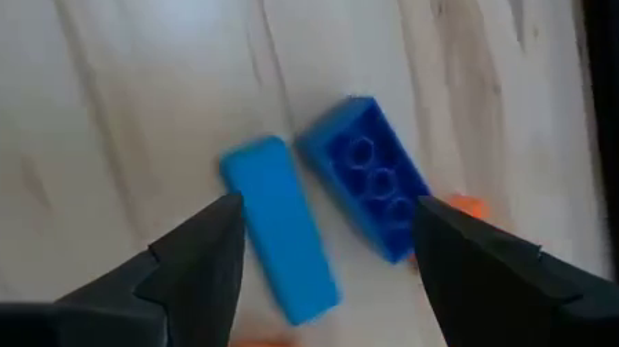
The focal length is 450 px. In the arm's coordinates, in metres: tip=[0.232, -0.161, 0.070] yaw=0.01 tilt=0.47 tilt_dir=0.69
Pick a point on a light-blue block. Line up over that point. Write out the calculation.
Light-blue block: at (279, 247)
Going straight down, the gripper lands at: (256, 176)
Gap right in the image ≈ 0.009 m
Gap up in the image ≈ -0.028 m
Image right, in the arm's axes = (cos(yaw), sin(yaw)) = (cos(0.01), sin(0.01)) = (1.000, 0.010)
Image up, in the arm's axes = (-sin(yaw), cos(yaw)) = (-0.010, 1.000)
Move = gap right * image right + gap up * image up = 0.009 * (1.000, 0.010) + (-0.028) * (-0.010, 1.000) = (0.009, -0.028) m
Target = tip + move = (0.232, -0.161) + (0.009, -0.028) = (0.241, -0.189) m
Distance to move = sqrt(0.009^2 + (-0.028)^2) = 0.029 m
Lined up to begin with (within 0.02 m)? 0.029 >= 0.02, so no
